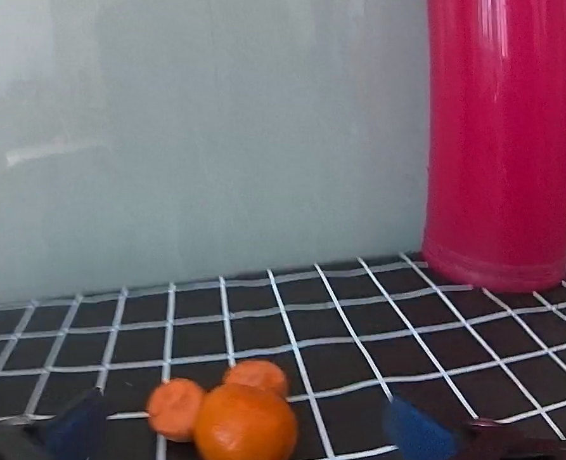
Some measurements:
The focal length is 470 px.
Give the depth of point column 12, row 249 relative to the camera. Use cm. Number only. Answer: 38.0
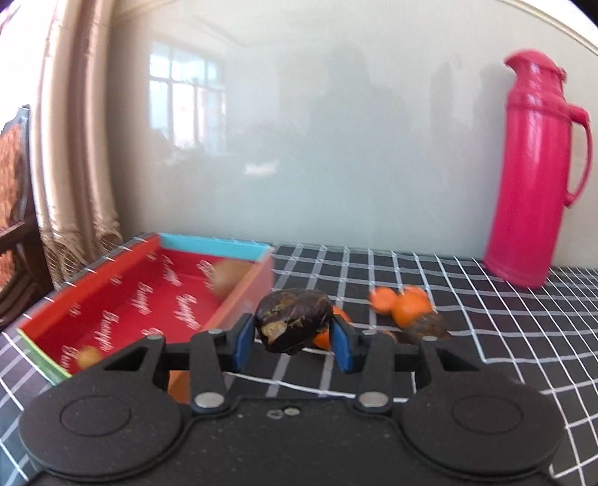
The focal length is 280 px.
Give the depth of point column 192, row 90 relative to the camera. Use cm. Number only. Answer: 45.1
